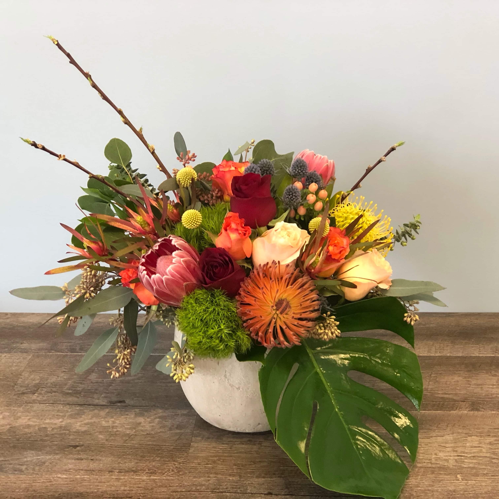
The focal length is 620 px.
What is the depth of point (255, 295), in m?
0.72
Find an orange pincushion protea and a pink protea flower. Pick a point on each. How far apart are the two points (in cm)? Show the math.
Orange pincushion protea: pixel (278, 305), depth: about 71.7 cm
Pink protea flower: pixel (170, 270), depth: about 72.0 cm
Offset in the image plane: about 13.1 cm
Depth offset = 72.0 - 71.7 = 0.3 cm
Distance = sqrt(offset in the image plane^2 + depth offset^2) = sqrt(13.1^2 + 0.3^2) = 13.1 cm
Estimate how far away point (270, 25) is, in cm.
111.8
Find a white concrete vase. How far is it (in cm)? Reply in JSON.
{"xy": [226, 393], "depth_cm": 83.9}
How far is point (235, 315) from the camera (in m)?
0.75
